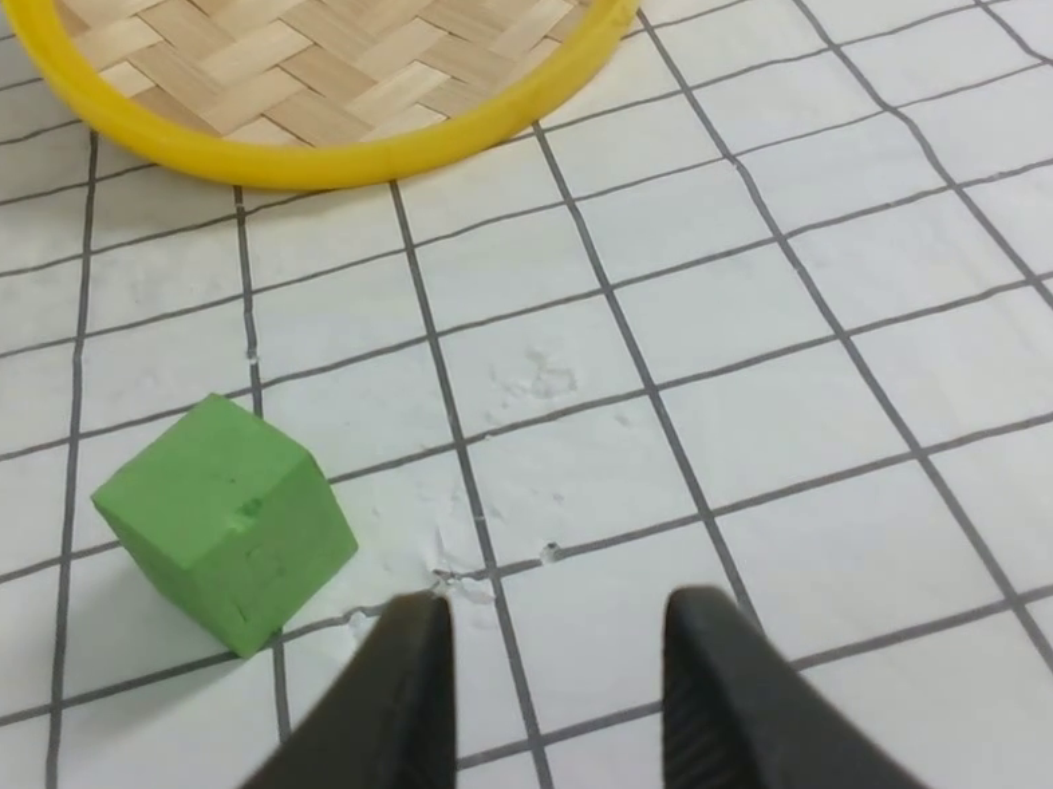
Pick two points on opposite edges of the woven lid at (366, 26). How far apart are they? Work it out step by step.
Physical span ~ 19.5 cm
Opposite edges: (16, 26), (628, 26)
Apparent span = 628 - 16 = 612 px
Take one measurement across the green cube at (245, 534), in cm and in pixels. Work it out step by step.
Physical span ~ 4.7 cm
Opposite edges: (158, 436), (305, 601)
Apparent span = sqrt((305 - 158)**2 + (601 - 436)**2) = 221 px
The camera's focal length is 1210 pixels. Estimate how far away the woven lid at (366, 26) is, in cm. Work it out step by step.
Distance = focal length * physical span / apparent span = 1210 * 19.5 / 612 = 38.6 cm
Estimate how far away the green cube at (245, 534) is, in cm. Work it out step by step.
Distance = focal length * physical span / apparent span = 1210 * 4.7 / 221 = 25.7 cm
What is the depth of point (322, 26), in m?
0.413
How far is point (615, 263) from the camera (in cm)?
32.6
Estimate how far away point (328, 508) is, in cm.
25.8
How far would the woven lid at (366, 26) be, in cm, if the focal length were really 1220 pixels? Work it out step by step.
Distance = focal length * physical span / apparent span = 1220 * 19.5 / 612 = 38.9 cm
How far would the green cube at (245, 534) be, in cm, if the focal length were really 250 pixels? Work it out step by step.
Distance = focal length * physical span / apparent span = 250 * 4.7 / 221 = 5.3 cm
